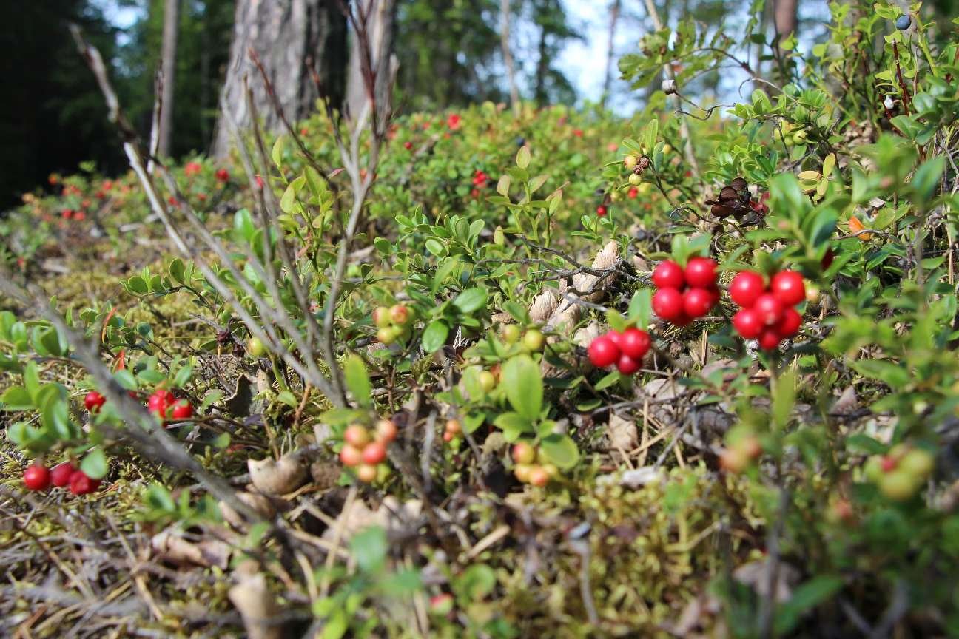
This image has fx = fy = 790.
- If I'm looking through this camera, how far away is the dry stick at [197, 224]? Use a full sentence.
- The dry stick at [197, 224] lies at roughly 22.0 cm from the camera.
- Tell me the distance between the camera and the curled dry leaf at [189, 550]. Use a full sentence.
- The depth of the curled dry leaf at [189, 550] is 21.6 cm.
- From where this photo was taken, how far away is the green leaf at [524, 386]? Use a full sentence.
- The range from the camera to the green leaf at [524, 386] is 20.9 cm.
- Looking at this photo, what's the depth of pixel [127, 547]? Use a full sentence.
- Pixel [127, 547] appears at a camera distance of 22.2 cm.
